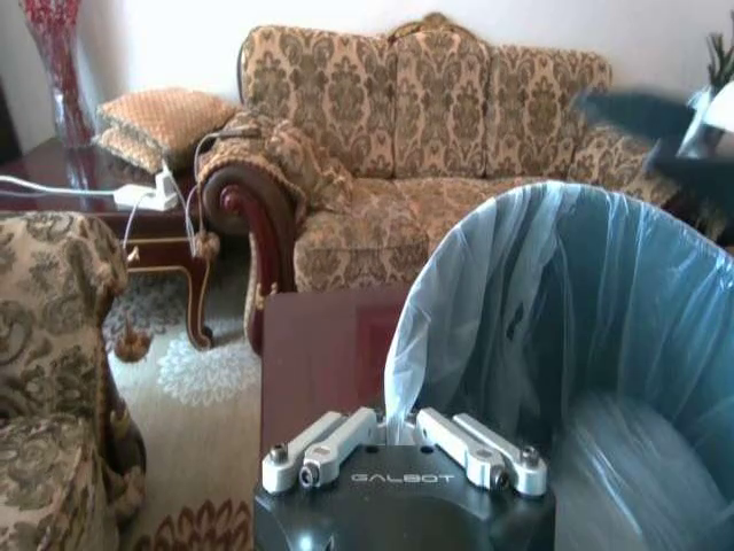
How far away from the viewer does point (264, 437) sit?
Depth: 2.4 ft.
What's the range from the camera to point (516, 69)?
Roughly 6.9 ft.
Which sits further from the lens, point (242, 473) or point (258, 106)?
Point (258, 106) is further.
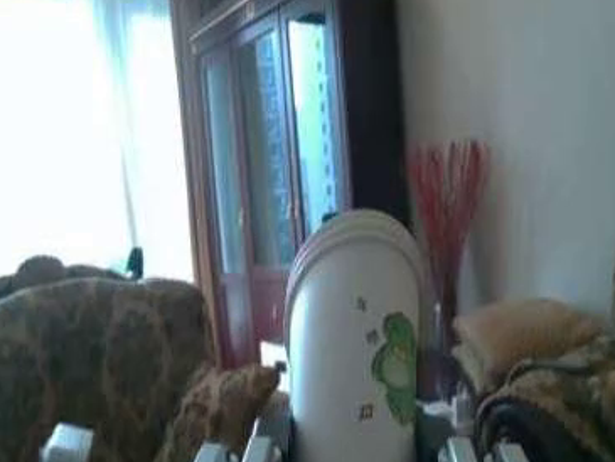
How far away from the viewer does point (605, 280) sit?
Depth: 7.3 ft.
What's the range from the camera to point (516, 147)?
Roughly 8.3 ft.
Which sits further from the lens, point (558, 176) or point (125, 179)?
Point (125, 179) is further.
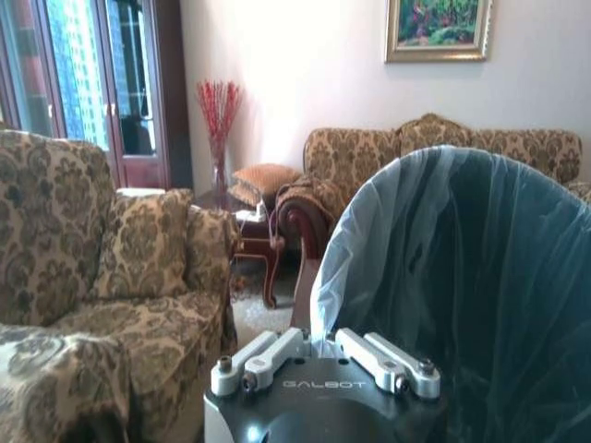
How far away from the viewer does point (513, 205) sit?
Depth: 0.8 ft.
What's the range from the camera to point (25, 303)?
Roughly 3.7 ft.
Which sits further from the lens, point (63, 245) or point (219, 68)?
Point (219, 68) is further.
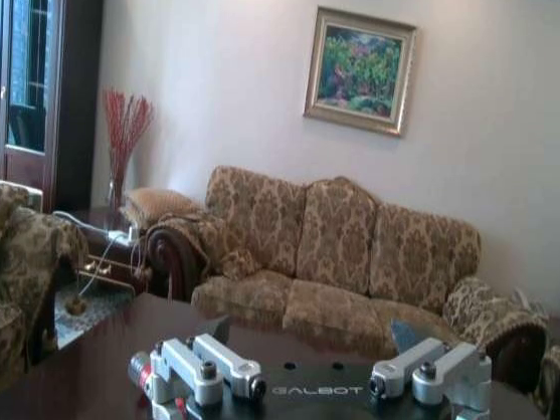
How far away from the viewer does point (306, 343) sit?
Depth: 4.7 ft.
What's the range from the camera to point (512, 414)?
Roughly 4.0 ft.
